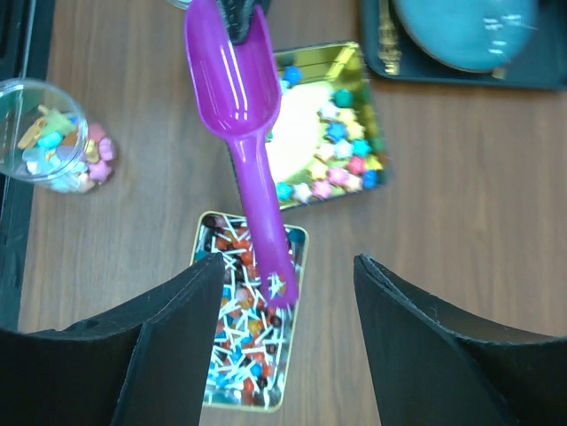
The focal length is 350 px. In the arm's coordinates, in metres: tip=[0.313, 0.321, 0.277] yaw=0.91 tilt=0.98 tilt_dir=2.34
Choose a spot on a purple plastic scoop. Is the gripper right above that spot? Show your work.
Purple plastic scoop: at (235, 77)
Spot straight below the gripper: (265, 257)
Offset right in the image ≈ -0.019 m
Offset up in the image ≈ 0.131 m
Image right, in the arm's axes = (cos(yaw), sin(yaw)) = (cos(0.91), sin(0.91)) = (0.614, 0.790)
Image up, in the arm's axes = (-sin(yaw), cos(yaw)) = (-0.790, 0.614)
Move = offset right × image right + offset up × image up = -0.019 × (0.614, 0.790) + 0.131 × (-0.790, 0.614) = (-0.115, 0.065) m
Goal = tip + move = (0.313, 0.321) + (-0.115, 0.065) = (0.198, 0.386) m
Length of the move = √((-0.115)² + 0.065²) = 0.132 m
Lined up (within 0.02 m)? 0.132 ≥ 0.02, so no
